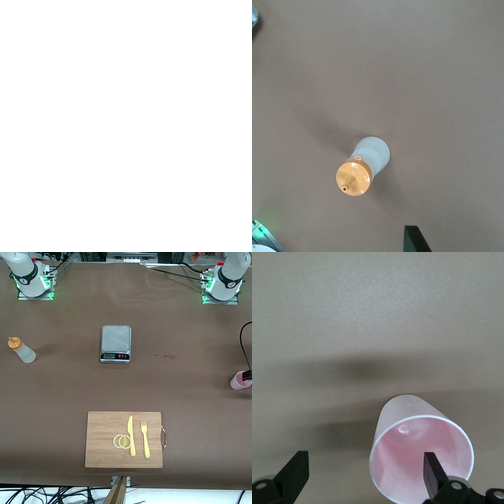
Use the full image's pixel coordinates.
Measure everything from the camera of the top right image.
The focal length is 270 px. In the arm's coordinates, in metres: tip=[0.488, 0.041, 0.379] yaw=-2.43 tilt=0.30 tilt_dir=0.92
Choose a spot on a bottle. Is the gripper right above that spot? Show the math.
Bottle: at (362, 171)
Spot straight below the gripper: (394, 130)
Error right in the picture: about -0.031 m
Error up in the picture: about -0.038 m
Picture right, in the arm's axes = (cos(yaw), sin(yaw)) = (cos(-2.43), sin(-2.43)) = (-0.757, -0.653)
Picture up, in the arm's axes = (-sin(yaw), cos(yaw)) = (0.653, -0.757)
Move = error right * picture right + error up * picture up = -0.031 * (-0.757, -0.653) + (-0.038) * (0.653, -0.757) = (-0.001, 0.049) m
Goal = tip + move = (0.488, 0.041) + (-0.001, 0.049) = (0.487, 0.090) m
Length of the move = sqrt((-0.001)^2 + 0.049^2) = 0.049 m
Lined up (within 0.02 m)? 0.049 >= 0.02, so no
